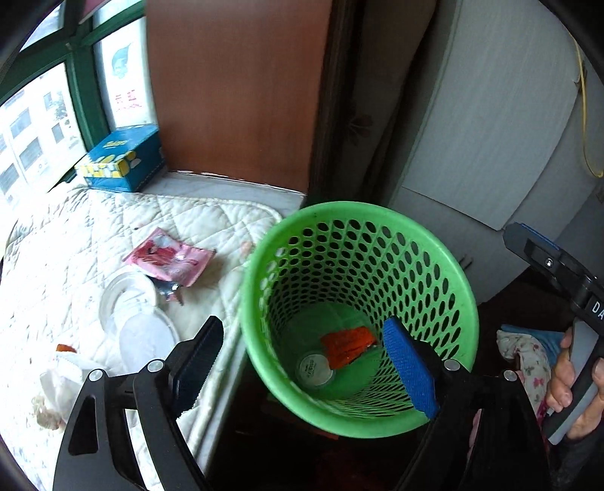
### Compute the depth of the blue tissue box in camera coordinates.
approx. 30.1 cm

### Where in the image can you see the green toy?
not in frame

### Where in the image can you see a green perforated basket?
(449, 264)

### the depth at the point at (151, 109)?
approx. 64.3 cm

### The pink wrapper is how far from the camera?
approx. 27.2 cm

